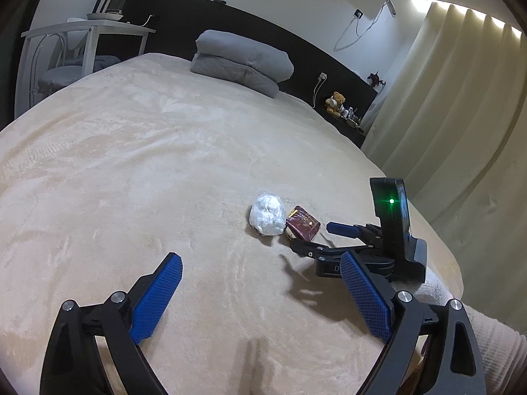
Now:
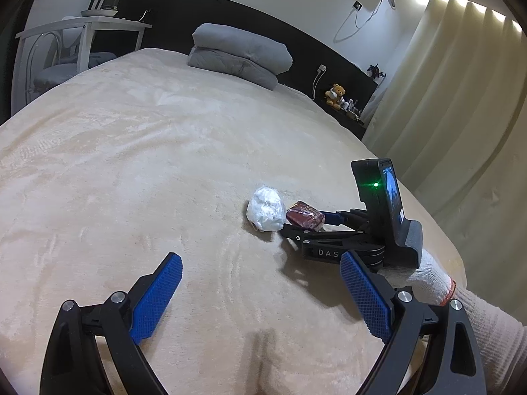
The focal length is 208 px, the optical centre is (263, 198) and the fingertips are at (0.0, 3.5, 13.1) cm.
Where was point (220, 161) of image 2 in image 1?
[225, 169]
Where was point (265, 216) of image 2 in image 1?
[265, 220]
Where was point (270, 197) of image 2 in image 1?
[270, 203]
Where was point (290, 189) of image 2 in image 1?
[291, 197]
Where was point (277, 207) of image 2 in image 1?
[276, 212]
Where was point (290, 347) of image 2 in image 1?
[291, 343]
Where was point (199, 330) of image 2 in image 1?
[207, 326]
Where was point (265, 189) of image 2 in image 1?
[266, 196]
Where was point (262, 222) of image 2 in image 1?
[263, 226]
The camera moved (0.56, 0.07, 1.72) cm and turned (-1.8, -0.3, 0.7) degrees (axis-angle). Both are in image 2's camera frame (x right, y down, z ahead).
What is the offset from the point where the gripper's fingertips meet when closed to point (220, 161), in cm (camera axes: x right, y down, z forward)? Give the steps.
Same point in image 1: (225, 169)
Lens distortion: small
With the camera's turn undone = (225, 169) rotated by (1.8, 0.3, -0.7) degrees = (226, 163)
Shift in x = 226 − 220 = 6 px, too small to triangulate
Depth ≈ 32.4 cm
Right of the camera ≈ -6.9 cm
Down from the camera ≈ -6.0 cm
Offset = (right, down, depth) − fingertips = (-6.9, -6.0, 32.4) − (0.0, 3.5, 13.1) = (-6.9, -9.5, 19.3) cm
Between the fingers? no
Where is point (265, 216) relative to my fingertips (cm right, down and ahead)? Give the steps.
Same point in image 1: (265, 220)
Lens distortion: small
With the camera's turn undone = (265, 220) rotated by (1.8, 0.3, -0.7) degrees = (266, 213)
Shift in y = 213 − 216 = -3 px, too small to triangulate
Depth ≈ 24.4 cm
Right of the camera = (x − centre x) × depth ÷ focal length = (265 − 263) × 24.4 ÷ 208 = 0.2 cm
Down from the camera = (y − centre y) × depth ÷ focal length = (216 − 198) × 24.4 ÷ 208 = 2.1 cm
Offset = (right, down, depth) − fingertips = (0.2, 2.1, 24.4) − (0.0, 3.5, 13.1) = (0.2, -1.4, 11.3) cm
Between the fingers? no
